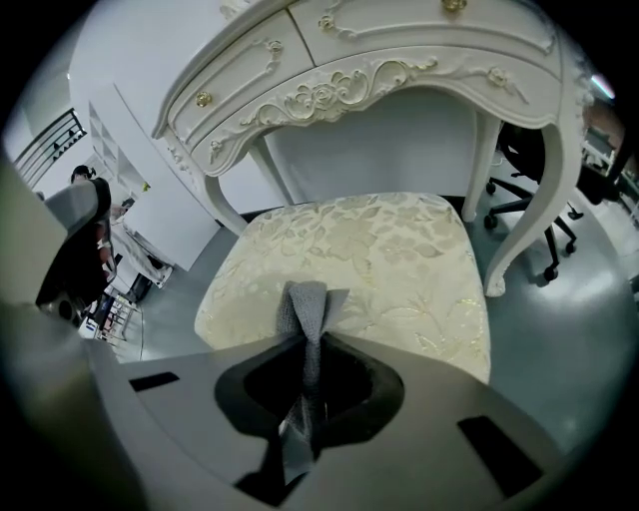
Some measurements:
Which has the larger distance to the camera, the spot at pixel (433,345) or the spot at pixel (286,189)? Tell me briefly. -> The spot at pixel (286,189), by depth.
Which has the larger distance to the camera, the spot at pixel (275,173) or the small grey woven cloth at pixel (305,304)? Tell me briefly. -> The spot at pixel (275,173), by depth.
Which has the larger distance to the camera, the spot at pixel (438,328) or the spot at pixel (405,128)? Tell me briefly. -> The spot at pixel (405,128), by depth.
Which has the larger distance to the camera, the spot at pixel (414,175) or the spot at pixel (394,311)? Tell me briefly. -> The spot at pixel (414,175), by depth.
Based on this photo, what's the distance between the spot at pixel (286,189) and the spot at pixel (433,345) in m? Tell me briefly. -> About 0.843 m, straight-line.
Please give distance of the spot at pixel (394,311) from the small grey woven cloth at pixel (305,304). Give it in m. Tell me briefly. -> roughly 0.066 m
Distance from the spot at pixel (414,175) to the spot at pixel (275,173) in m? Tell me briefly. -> Straight line: 0.655 m.
